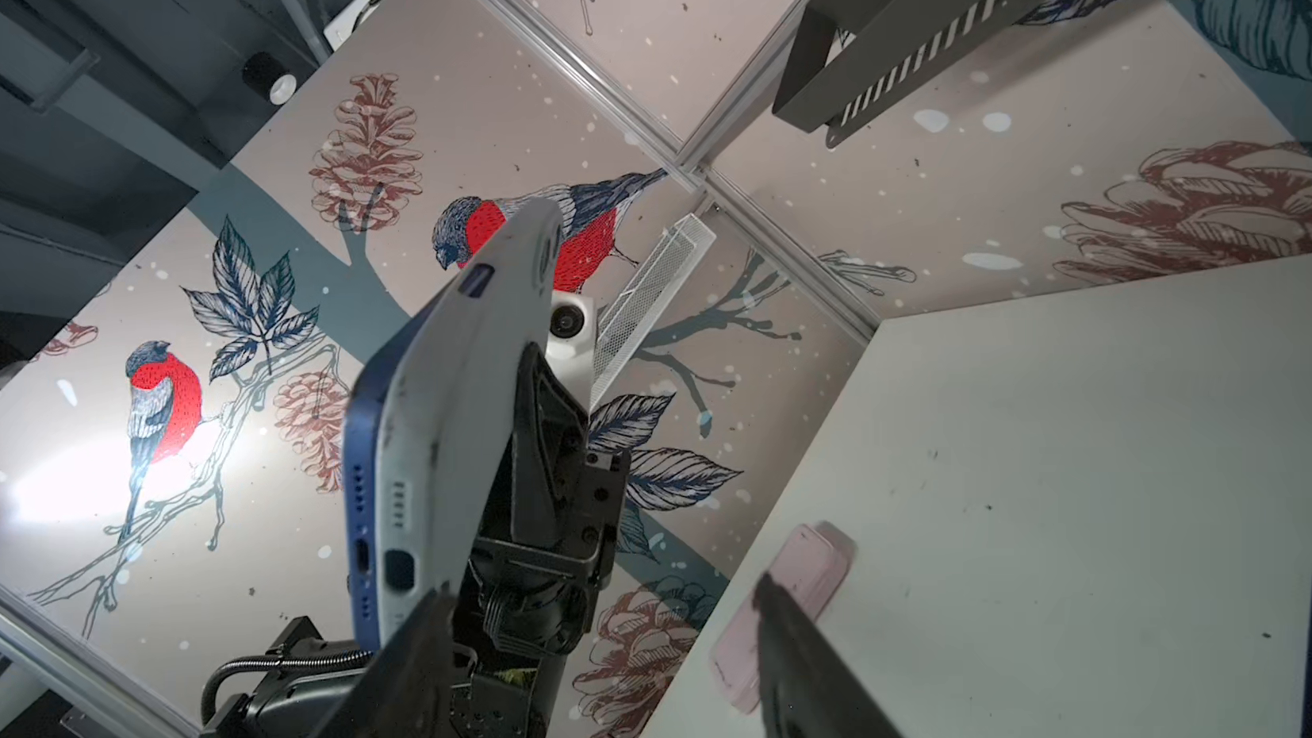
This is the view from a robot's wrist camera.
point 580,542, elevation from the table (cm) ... 36.4
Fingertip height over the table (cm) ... 39.4
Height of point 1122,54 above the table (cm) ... 20.0
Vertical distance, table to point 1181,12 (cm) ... 20.6
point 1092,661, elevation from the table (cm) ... 0.0
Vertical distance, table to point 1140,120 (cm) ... 14.3
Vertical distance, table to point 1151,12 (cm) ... 21.7
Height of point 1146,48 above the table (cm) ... 19.6
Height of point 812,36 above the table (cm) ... 39.4
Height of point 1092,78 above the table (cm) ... 19.4
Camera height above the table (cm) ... 43.3
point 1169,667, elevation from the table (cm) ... 0.0
